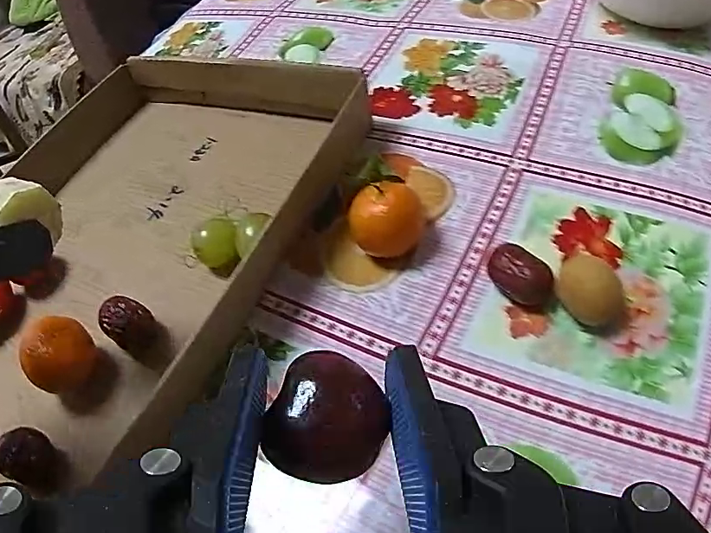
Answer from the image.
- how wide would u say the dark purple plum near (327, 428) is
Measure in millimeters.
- ~26 mm
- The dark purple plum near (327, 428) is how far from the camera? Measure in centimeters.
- ~10.6 cm
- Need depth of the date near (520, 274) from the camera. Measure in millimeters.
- ~199 mm
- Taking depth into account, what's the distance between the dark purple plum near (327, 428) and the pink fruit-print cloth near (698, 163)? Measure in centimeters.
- ~23.9 cm
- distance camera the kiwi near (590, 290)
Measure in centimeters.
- ~18.1 cm
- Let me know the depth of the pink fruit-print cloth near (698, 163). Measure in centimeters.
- ~22.5 cm
